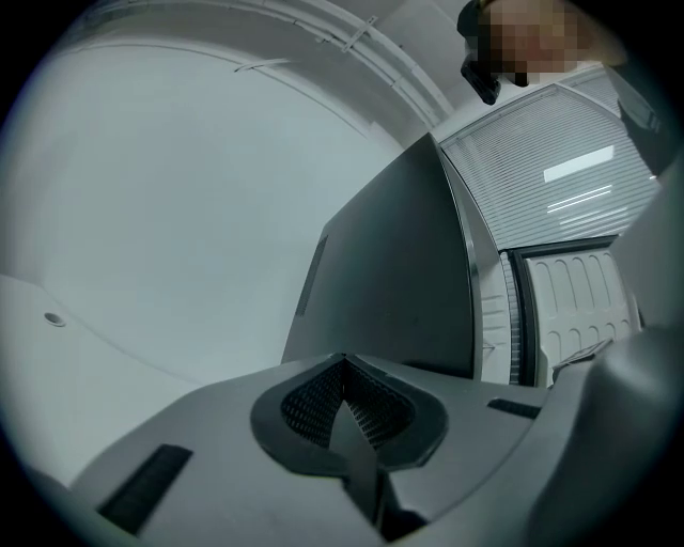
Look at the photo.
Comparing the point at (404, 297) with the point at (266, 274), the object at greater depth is the point at (266, 274).
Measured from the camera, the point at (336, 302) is 8.6 inches away.
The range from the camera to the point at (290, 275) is 16.1 inches.
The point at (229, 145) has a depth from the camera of 14.8 inches.
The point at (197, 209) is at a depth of 12.0 inches.
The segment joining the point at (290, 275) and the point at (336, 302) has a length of 9.1 inches.
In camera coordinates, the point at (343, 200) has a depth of 23.3 inches.
